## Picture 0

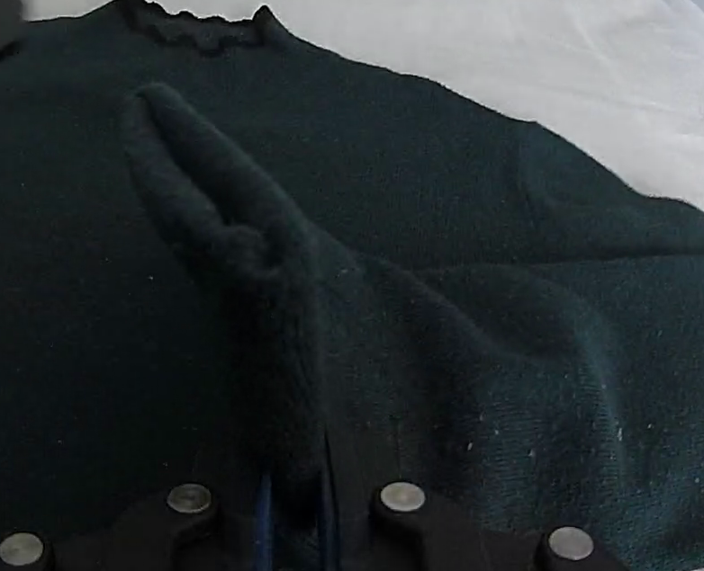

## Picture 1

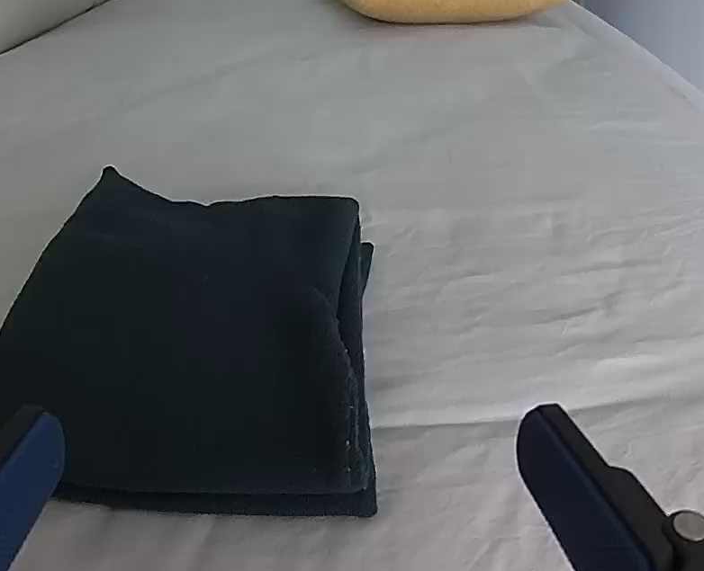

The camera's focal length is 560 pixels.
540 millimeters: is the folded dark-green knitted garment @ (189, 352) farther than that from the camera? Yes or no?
No.
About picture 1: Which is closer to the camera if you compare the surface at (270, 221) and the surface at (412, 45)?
The surface at (270, 221).
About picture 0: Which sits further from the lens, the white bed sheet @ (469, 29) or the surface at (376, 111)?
The white bed sheet @ (469, 29).
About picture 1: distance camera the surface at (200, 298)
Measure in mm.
327 millimeters.
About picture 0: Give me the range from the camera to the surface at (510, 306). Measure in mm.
205 millimeters.
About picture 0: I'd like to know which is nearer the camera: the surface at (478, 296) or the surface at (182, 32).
The surface at (478, 296).
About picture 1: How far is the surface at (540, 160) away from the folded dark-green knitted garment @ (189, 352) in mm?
406 millimeters.
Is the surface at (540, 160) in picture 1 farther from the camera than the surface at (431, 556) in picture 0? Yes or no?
Yes.
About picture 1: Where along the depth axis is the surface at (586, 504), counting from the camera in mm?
89 millimeters.
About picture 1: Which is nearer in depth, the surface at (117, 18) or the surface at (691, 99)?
The surface at (691, 99).
